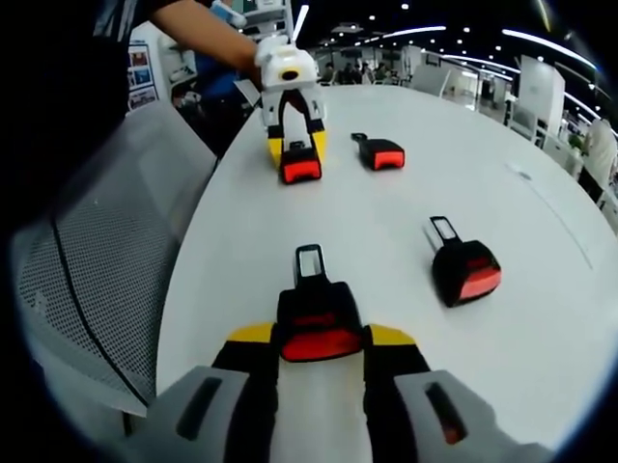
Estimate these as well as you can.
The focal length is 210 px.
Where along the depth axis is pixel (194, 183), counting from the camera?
297 mm
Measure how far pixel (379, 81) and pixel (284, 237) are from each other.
6095 mm
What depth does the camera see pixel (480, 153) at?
301 mm
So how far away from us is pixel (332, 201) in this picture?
224 mm
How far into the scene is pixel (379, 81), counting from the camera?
4194 mm
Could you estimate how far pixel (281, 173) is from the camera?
267 mm
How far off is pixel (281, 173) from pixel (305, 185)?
44 mm
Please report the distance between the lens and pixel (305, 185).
251 mm
